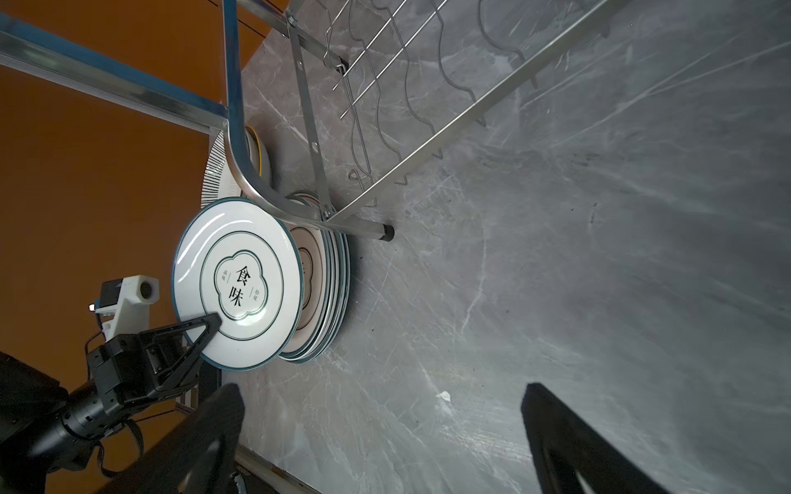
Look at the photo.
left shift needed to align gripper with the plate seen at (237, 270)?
yes
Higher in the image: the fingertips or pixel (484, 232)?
pixel (484, 232)
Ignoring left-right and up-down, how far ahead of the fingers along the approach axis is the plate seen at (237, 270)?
218 mm
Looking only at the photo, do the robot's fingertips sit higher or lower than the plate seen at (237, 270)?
lower
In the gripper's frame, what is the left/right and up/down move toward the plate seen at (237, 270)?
left 181 mm, down 89 mm
